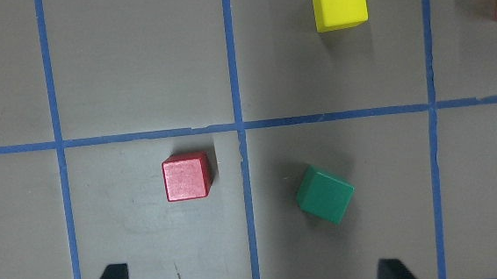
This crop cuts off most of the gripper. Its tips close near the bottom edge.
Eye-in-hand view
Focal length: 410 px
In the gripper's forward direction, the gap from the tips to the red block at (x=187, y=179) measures 31.1 centimeters.
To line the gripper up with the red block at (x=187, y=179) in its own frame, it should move 4.9 centimeters to the left and 4.0 centimeters down.
